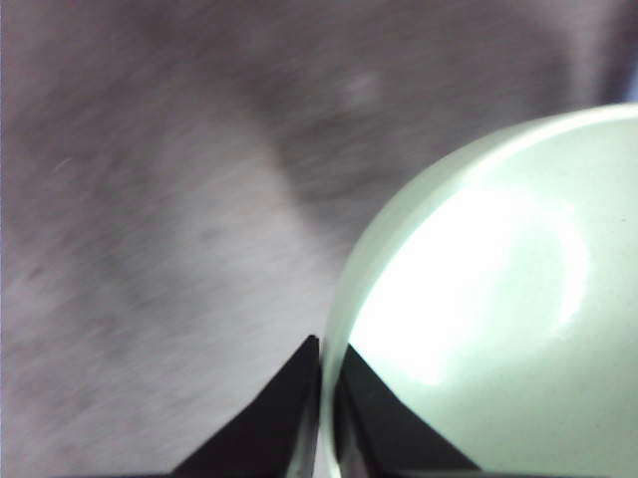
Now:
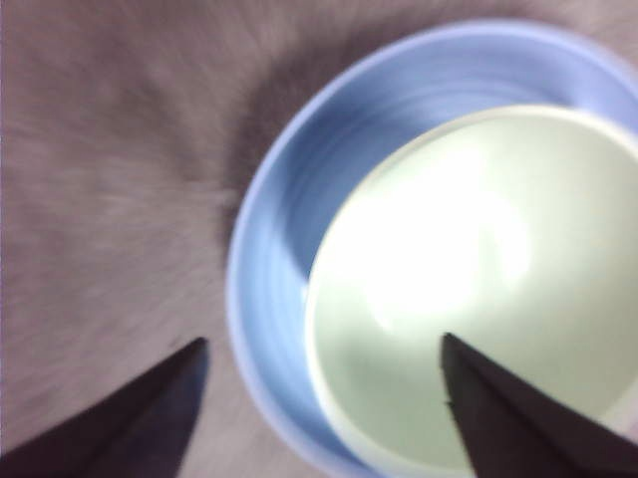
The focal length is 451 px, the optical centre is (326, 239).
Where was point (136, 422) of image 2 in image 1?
on the gripper
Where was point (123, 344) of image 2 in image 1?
[468, 125]
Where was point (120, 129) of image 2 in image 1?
out of view
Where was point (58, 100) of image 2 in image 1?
out of view
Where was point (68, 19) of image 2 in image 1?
out of view
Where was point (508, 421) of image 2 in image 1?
on the gripper
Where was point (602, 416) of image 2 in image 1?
out of view
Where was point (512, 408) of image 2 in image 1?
on the gripper
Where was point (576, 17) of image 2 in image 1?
out of view
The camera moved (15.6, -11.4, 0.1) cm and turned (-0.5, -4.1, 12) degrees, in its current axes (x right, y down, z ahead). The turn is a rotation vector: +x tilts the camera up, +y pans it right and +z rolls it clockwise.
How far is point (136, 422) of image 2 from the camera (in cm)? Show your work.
In image 1: it moves with the camera, so can't triangulate
Depth by eye ≈ 8.5 cm
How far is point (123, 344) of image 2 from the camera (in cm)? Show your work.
In image 1: (468, 125)
Lens distortion: small
Corrected for the turn = (468, 125) rotated by (0.5, 4.1, -12) degrees = (476, 87)
Disparity in x = 476 − 123 = 353 px
Pixels from centre = 476 − 326 = 150 px
Depth = (focal length × move right − pixels from centre × move ahead) / disparity = (451 × 15.6 − 150 × 0.1) / 353 = (7035.6 − 15) / 353 = 7020.6 / 353 = 19.9 cm
